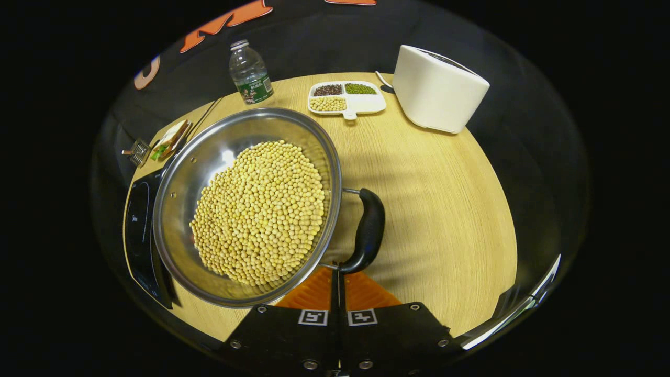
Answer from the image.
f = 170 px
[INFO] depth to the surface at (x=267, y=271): 14.3cm
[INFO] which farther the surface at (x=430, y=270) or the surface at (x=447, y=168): the surface at (x=447, y=168)
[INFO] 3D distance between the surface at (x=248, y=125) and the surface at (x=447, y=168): 30.1cm
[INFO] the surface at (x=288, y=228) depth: 16.6cm
